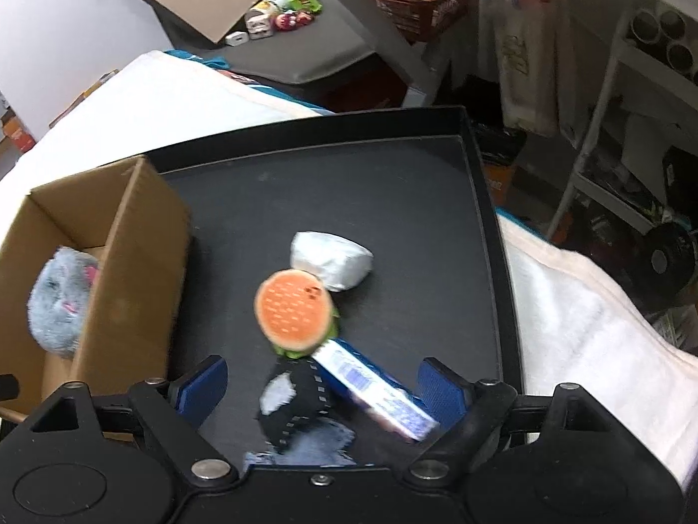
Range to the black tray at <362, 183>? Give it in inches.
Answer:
In this image, the depth of the black tray at <362, 183> is roughly 11.9 inches.
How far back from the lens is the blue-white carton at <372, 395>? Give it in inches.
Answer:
The distance between the lens and the blue-white carton at <372, 395> is 6.8 inches.
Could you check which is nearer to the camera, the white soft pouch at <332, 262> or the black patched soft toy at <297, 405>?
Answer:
In this photo, of the white soft pouch at <332, 262> and the black patched soft toy at <297, 405>, the one closer to the camera is the black patched soft toy.
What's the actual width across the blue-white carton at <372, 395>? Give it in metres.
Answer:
The physical width of the blue-white carton at <372, 395> comes out to 0.020 metres.
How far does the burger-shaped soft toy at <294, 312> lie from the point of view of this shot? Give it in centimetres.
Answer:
The burger-shaped soft toy at <294, 312> sits 22.5 centimetres from the camera.
